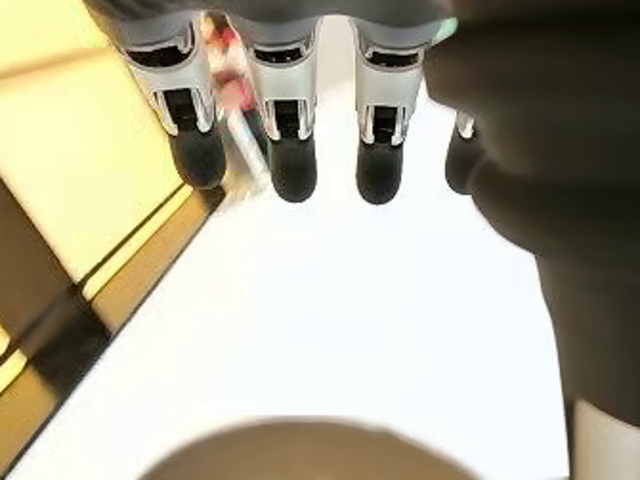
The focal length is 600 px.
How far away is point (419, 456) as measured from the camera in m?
0.212

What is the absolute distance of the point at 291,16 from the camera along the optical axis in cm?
9.6

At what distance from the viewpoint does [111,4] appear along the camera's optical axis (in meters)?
0.096

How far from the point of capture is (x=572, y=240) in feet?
0.197

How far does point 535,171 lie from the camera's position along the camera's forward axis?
0.204ft

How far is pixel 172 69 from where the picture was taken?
0.474 ft

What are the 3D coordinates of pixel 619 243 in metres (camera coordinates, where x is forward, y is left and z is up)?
(0.057, -0.029, 0.000)

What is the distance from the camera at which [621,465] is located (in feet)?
0.221

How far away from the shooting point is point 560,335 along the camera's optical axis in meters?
0.070

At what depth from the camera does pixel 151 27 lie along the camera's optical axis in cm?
11.1

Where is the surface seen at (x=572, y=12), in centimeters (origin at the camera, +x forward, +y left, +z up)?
(5.4, -2.2, 2.0)
